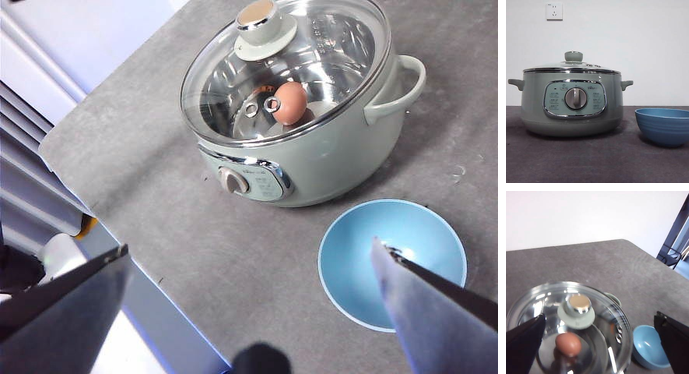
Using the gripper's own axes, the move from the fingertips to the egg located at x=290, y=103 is 4.2 cm right, 1.4 cm up and 30.5 cm forward.
